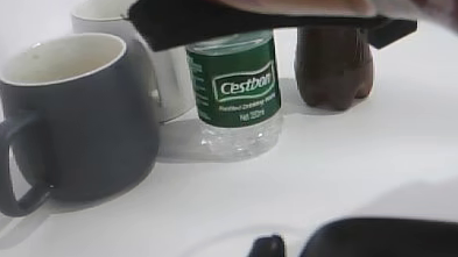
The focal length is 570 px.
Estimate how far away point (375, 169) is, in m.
0.367
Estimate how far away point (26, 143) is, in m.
0.330
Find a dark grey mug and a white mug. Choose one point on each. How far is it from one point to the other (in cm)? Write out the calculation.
Dark grey mug: at (79, 128), depth: about 33.7 cm
White mug: at (103, 12), depth: about 43.4 cm
Offset in the image plane: about 8.9 cm
Depth offset = 43.4 - 33.7 = 9.7 cm
Straight-line distance = sqrt(offset in the image plane^2 + depth offset^2) = sqrt(8.9^2 + 9.7^2) = 13.2 cm
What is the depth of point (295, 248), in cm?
31.0
